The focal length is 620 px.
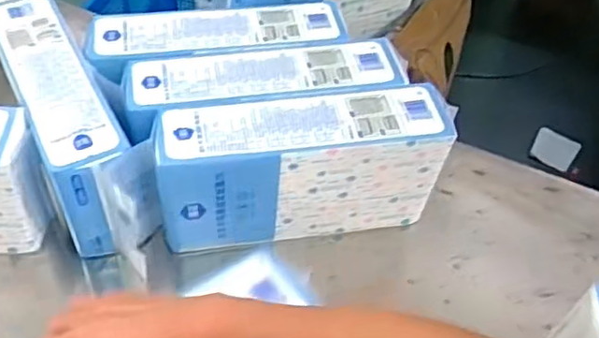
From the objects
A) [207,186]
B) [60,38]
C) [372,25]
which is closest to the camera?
[207,186]

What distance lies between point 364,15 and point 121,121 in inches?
16.70

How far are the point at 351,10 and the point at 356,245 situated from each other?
1.146 ft

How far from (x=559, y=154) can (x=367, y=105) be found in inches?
55.99

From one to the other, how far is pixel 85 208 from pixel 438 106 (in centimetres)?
40.0

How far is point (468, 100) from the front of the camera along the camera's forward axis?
2128 mm

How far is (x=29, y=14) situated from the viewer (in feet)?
2.459

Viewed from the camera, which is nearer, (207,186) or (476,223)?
(207,186)

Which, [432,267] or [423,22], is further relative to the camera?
[423,22]

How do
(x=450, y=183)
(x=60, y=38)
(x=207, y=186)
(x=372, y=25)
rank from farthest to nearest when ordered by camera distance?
1. (x=372, y=25)
2. (x=450, y=183)
3. (x=60, y=38)
4. (x=207, y=186)

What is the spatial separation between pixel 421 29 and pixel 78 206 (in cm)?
61.6

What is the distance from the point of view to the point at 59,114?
2.120 ft

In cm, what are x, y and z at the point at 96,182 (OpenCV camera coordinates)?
(-21.0, 1.4, 62.4)

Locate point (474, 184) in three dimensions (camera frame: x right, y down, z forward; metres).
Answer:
(0.225, 0.022, 0.825)

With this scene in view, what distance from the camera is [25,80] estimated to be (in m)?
0.672

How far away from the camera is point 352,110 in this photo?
2.220 ft

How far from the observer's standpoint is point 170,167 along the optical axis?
0.621m

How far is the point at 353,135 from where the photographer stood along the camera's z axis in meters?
0.652

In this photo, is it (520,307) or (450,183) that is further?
(450,183)

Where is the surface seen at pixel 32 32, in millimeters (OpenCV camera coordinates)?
(-324, -165, 733)

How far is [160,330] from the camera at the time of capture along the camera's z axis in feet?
1.299

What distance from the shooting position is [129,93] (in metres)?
0.680

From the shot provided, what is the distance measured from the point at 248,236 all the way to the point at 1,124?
298mm
